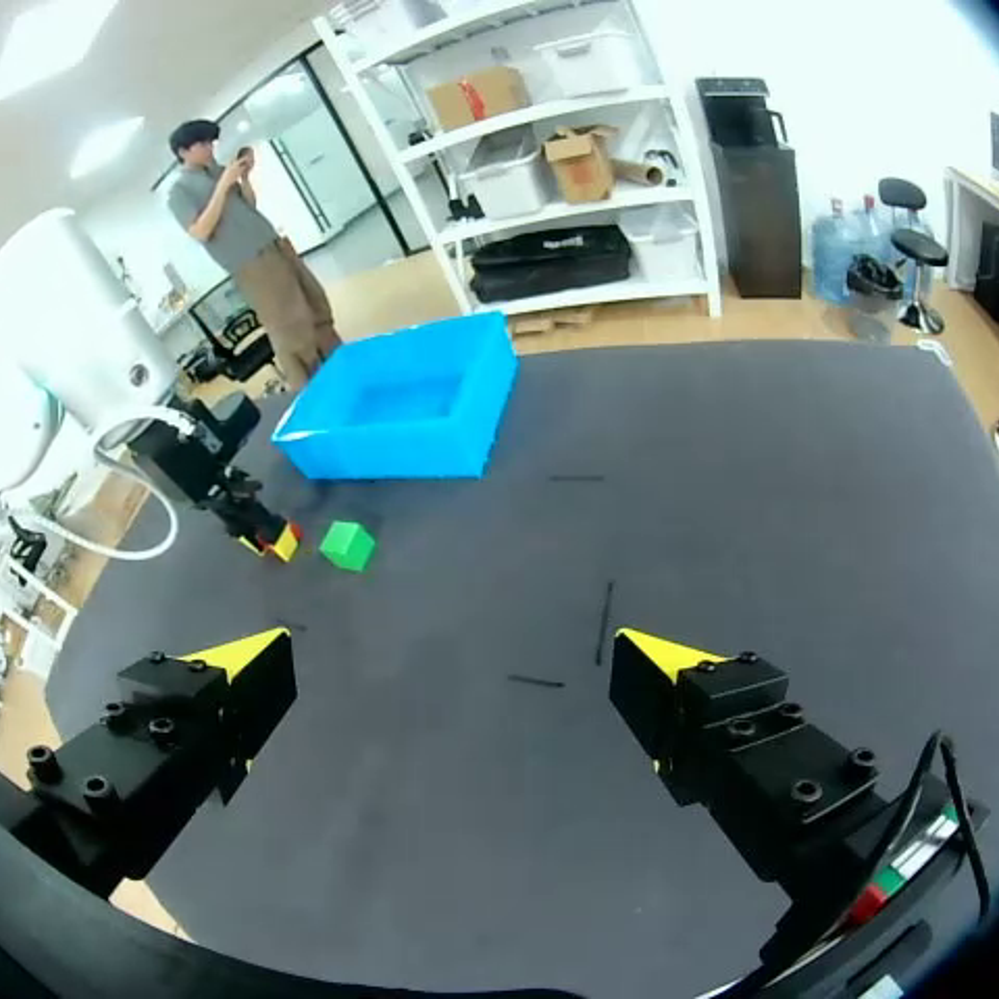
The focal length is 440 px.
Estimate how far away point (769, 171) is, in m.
1.025
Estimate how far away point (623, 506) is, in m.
0.311
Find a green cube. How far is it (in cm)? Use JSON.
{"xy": [346, 548], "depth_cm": 35.3}
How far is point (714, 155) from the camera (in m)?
1.150
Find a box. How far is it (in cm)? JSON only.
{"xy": [396, 404], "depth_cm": 51.0}
